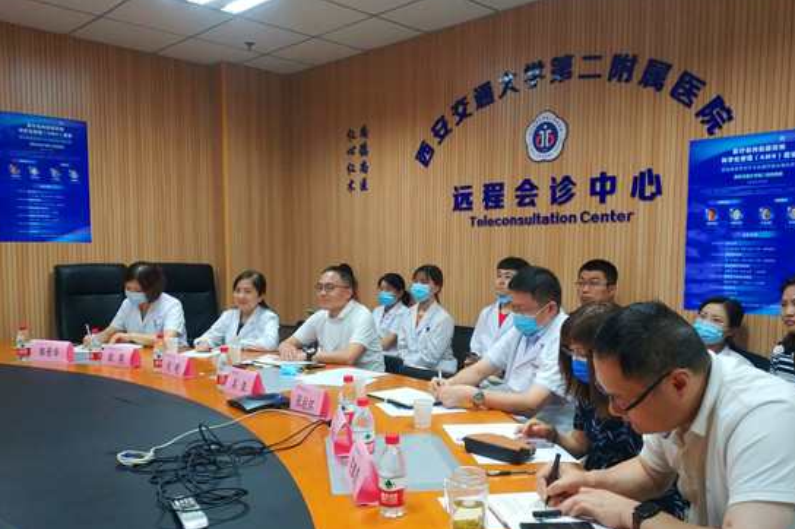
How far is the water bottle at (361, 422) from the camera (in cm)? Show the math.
Endpoints: (367, 397), (367, 450)
Actual size ~ 15.1 cm
Size in the image = 450 - 397 = 53 px
Focal length ~ 810 px
Distance from the camera = focal length * actual size / size in the image = 810 * 15.1 / 53 = 230.8 cm
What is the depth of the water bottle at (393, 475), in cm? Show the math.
Endpoints: (392, 433), (392, 517)
Actual size ~ 19.4 cm
Size in the image = 517 - 433 = 84 px
Distance from the camera = focal length * actual size / size in the image = 810 * 19.4 / 84 = 187.1 cm
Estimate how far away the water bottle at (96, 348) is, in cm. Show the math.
Endpoints: (95, 328), (95, 364)
Actual size ~ 18.6 cm
Size in the image = 364 - 328 = 36 px
Distance from the camera = focal length * actual size / size in the image = 810 * 18.6 / 36 = 418.5 cm
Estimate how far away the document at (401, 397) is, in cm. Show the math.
Endpoints: (376, 391), (433, 401)
Actual size ~ 23.6 cm
Size in the image = sqrt((433 - 376)**2 + (401 - 391)**2) = 58 px
Distance from the camera = focal length * actual size / size in the image = 810 * 23.6 / 58 = 329.6 cm
